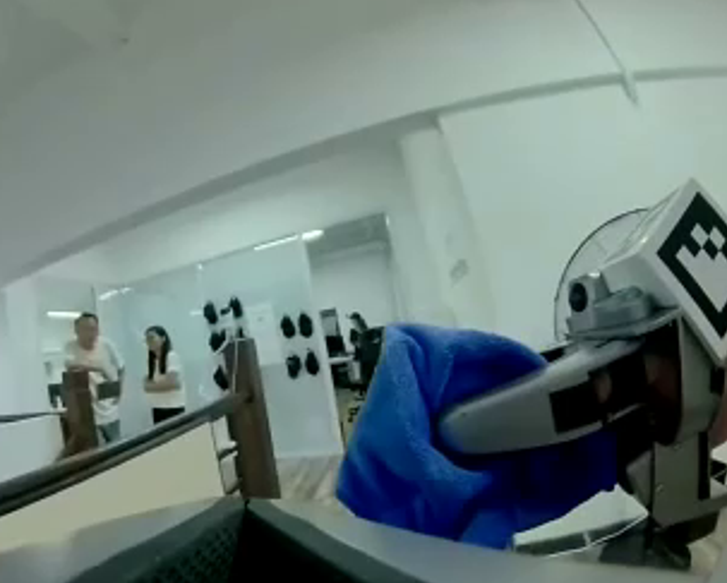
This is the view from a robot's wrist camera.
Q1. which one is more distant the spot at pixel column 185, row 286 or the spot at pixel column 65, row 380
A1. spot at pixel column 185, row 286

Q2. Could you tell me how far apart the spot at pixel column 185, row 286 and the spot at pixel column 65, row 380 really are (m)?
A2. 2.00

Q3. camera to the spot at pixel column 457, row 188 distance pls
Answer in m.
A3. 1.82

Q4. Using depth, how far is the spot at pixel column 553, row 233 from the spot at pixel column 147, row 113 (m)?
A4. 2.30

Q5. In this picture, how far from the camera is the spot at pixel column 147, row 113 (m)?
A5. 1.85

